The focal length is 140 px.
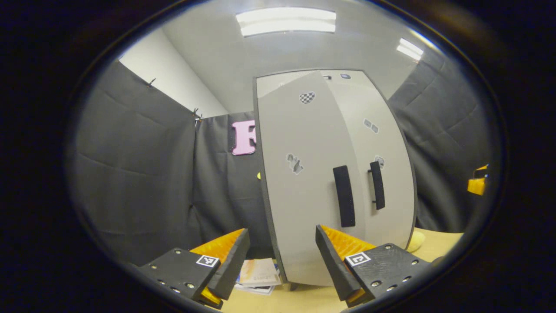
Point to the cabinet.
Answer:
[335, 174]

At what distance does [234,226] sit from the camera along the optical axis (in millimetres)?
813
